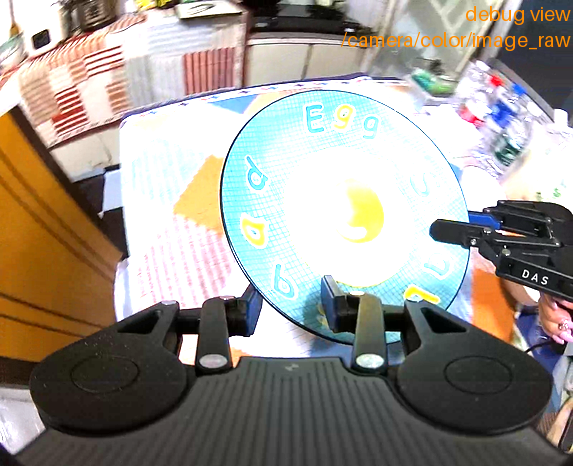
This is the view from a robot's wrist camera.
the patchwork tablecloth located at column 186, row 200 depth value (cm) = 34.4
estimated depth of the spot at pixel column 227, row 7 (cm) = 89.6
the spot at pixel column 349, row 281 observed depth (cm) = 16.4
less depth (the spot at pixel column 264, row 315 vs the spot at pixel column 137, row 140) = spot at pixel column 264, row 315
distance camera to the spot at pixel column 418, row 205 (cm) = 19.3
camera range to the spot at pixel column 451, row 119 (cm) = 50.6
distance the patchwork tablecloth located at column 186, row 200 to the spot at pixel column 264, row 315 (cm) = 18.5
